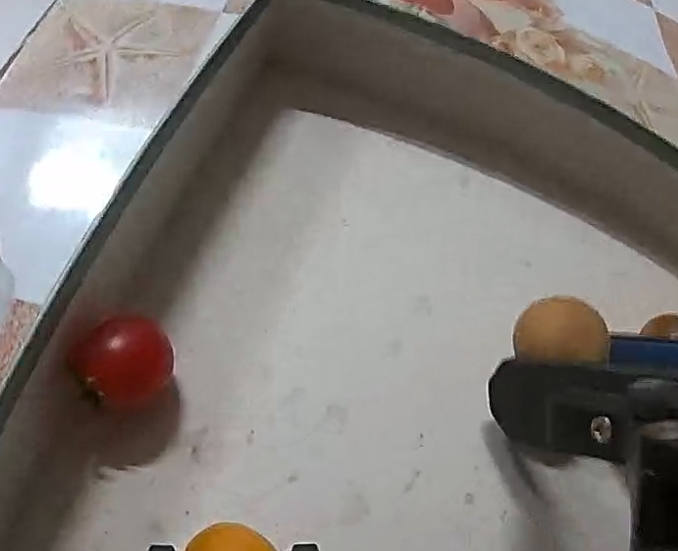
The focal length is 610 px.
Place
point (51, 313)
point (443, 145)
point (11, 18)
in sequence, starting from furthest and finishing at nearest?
point (11, 18)
point (443, 145)
point (51, 313)

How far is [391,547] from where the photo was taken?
0.12 m

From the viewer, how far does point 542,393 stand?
0.398 feet

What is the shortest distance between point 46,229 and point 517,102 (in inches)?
5.63

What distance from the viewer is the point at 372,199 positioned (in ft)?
0.56

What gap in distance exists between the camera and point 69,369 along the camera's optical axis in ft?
0.39

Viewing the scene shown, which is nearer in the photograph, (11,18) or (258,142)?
(258,142)

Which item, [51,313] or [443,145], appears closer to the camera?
[51,313]

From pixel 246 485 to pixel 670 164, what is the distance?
160 mm

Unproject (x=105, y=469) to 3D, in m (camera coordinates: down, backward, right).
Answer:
(0.042, -0.122, -0.052)

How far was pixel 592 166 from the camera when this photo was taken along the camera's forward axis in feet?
0.60

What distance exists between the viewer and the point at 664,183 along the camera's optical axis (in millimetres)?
178

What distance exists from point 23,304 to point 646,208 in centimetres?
19.4

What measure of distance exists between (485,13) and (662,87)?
0.09 m

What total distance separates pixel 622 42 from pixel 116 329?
0.26m

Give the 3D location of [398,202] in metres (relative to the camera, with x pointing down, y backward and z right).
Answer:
(-0.021, -0.174, 0.017)

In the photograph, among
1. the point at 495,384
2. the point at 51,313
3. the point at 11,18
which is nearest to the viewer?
the point at 51,313

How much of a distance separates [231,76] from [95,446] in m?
0.10

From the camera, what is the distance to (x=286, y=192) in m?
0.17

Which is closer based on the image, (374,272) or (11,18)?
(374,272)

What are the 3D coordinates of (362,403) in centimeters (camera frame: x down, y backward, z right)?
(3.0, -14.1, 0.6)

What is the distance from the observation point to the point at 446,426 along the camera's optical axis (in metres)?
0.14

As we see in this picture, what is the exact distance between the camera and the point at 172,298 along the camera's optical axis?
146mm
